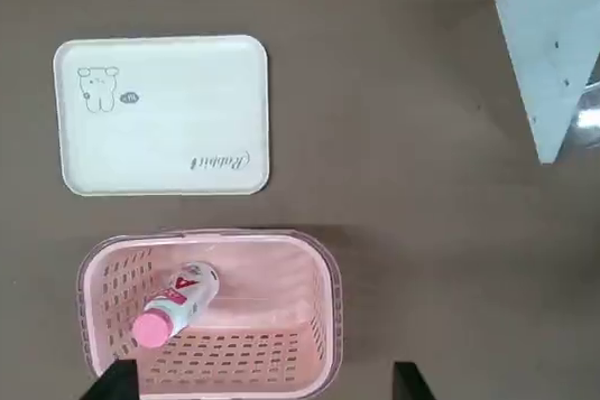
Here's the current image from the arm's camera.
The gripper's remaining advance to be level with the bottle is 39.2 cm.
Seen from the wrist camera, the bottle is offset from the fingertips by 12.3 cm left.
